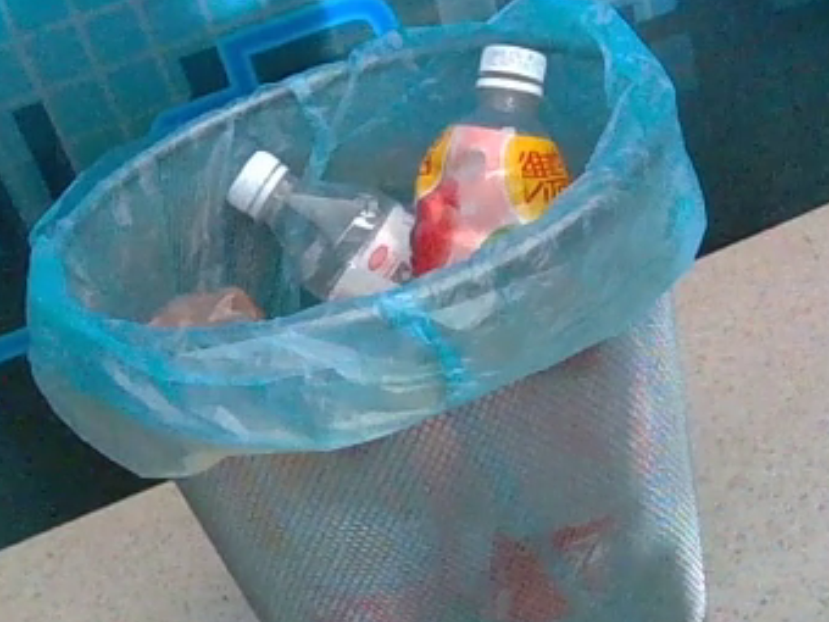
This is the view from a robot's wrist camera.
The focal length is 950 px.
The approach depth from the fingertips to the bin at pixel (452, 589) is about 18 cm.
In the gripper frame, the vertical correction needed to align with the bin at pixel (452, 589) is 20 cm down.
